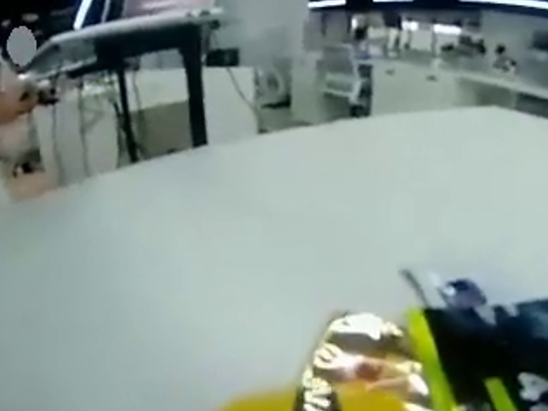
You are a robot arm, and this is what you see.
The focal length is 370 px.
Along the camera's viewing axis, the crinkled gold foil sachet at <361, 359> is 0.15m out.
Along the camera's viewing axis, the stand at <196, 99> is 0.73m out.
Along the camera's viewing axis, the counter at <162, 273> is 0.22m out.
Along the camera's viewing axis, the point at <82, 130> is 1.50m out.
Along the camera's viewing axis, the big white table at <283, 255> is 0.23m out.
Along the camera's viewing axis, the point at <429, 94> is 2.44m out.
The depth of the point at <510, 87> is 2.12m.
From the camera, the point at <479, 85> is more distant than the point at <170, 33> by 1.76m.
